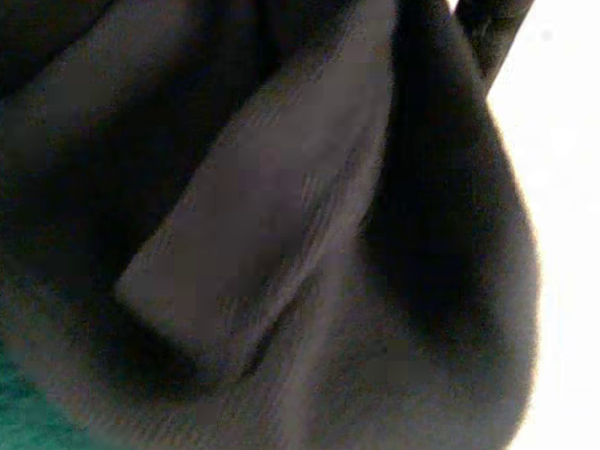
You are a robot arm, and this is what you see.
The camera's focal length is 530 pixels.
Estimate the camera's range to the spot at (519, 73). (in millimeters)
506 millimeters
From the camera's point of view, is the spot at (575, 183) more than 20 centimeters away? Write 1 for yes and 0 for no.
1
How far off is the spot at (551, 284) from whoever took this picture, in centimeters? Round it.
51 centimeters
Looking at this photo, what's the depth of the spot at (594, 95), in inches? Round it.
20 inches
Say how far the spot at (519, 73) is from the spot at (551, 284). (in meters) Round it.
0.20 meters
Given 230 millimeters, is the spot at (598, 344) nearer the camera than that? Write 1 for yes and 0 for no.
0
